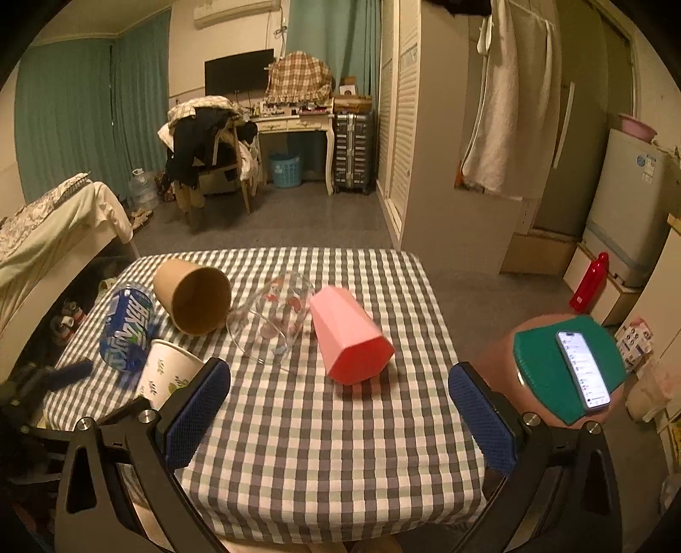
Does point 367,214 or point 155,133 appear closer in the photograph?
point 367,214

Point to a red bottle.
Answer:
(590, 283)

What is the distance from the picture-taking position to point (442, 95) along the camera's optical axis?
77.0 cm

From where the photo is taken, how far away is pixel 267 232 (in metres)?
1.60

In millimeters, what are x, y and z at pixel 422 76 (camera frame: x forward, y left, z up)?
(728, -309, 795)

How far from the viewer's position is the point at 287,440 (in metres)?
0.20

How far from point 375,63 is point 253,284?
247.3 cm

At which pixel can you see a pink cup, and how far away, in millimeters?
[349,338], 221 millimeters

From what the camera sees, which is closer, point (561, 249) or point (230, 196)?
point (561, 249)

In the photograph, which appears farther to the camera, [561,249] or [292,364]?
[561,249]

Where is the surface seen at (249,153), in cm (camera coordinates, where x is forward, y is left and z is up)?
(160.5, 64.1, 92.8)

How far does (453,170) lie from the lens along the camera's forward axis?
965 millimetres

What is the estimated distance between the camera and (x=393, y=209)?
1661 millimetres

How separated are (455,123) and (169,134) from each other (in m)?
1.62

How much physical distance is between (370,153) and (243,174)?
1061 millimetres

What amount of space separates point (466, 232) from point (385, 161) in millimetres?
991

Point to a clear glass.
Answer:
(270, 321)

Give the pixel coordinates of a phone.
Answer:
(583, 368)

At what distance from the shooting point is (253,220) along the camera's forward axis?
175.8cm

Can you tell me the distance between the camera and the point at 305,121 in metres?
1.78

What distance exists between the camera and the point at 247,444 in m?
0.19
